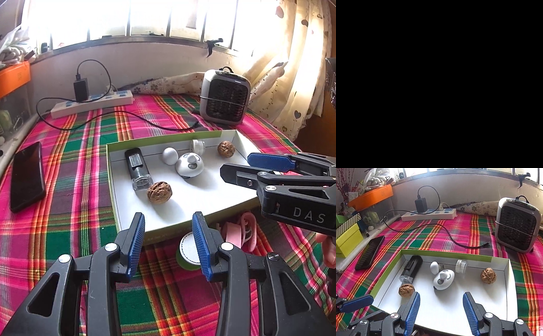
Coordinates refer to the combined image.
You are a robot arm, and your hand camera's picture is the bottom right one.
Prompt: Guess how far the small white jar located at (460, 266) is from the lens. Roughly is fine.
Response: 8 in

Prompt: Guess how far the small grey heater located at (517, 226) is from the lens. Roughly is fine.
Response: 8 in

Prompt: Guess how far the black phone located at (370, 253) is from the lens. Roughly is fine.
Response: 12 in

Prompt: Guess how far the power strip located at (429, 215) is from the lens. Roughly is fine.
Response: 18 in

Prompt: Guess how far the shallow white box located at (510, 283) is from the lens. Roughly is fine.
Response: 6 in

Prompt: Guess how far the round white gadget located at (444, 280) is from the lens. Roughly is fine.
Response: 7 in

